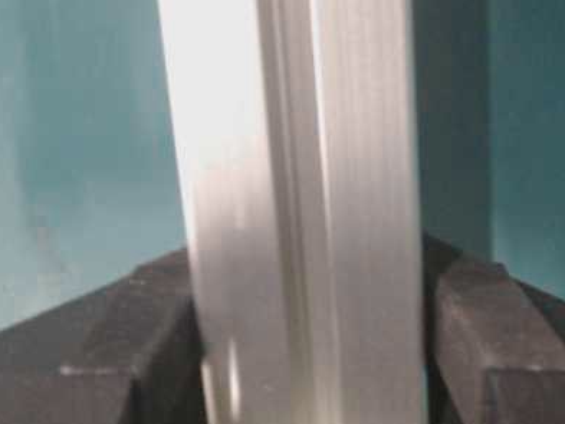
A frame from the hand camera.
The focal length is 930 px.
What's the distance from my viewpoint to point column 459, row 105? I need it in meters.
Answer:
Approximately 0.171 meters.
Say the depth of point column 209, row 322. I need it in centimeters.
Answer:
That's 12.1 centimeters.
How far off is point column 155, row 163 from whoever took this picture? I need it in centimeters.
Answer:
17.1 centimeters from the camera.
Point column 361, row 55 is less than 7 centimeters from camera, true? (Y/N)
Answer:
N.
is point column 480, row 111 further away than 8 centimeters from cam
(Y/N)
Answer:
Y.
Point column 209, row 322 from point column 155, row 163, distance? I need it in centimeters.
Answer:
Close to 5.7 centimeters.
